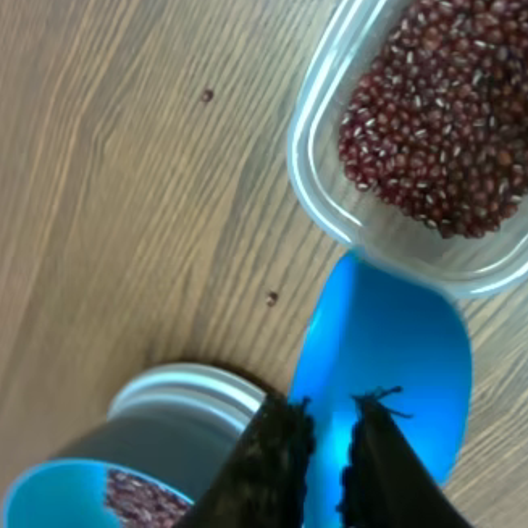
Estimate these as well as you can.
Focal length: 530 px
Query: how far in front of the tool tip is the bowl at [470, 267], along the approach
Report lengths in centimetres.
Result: 12
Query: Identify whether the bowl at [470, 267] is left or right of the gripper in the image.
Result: right
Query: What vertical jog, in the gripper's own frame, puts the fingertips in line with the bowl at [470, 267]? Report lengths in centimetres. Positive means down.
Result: 3
